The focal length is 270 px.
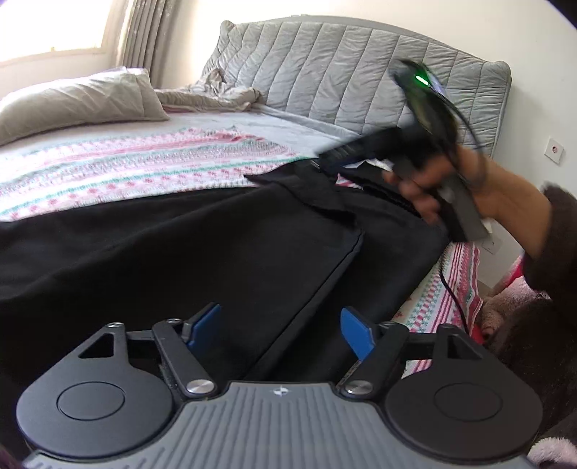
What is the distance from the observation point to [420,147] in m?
0.23

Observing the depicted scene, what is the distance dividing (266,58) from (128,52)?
1.36 m

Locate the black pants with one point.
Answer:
[187, 253]

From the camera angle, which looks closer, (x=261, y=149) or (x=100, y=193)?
(x=100, y=193)

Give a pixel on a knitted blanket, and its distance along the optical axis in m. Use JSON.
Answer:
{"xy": [126, 162], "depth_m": 0.380}

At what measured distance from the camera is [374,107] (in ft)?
3.26

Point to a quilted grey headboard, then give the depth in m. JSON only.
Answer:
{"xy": [342, 72], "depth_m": 1.033}

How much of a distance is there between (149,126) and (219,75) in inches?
37.97

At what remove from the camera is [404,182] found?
0.880 ft

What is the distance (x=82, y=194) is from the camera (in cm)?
26.5

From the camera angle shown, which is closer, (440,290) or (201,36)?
(440,290)

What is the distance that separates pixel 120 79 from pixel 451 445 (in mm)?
1008

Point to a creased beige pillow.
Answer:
(72, 100)

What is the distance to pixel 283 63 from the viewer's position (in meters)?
1.19

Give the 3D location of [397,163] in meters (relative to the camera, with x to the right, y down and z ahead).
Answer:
(0.125, -0.092, 0.264)

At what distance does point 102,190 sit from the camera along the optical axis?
0.28 meters

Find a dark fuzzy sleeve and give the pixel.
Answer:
[552, 245]

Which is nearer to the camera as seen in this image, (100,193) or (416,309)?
(416,309)

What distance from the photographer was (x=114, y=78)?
619 millimetres

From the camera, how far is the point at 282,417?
51 mm

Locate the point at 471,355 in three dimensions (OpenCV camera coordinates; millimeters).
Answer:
(64, 37, 69)
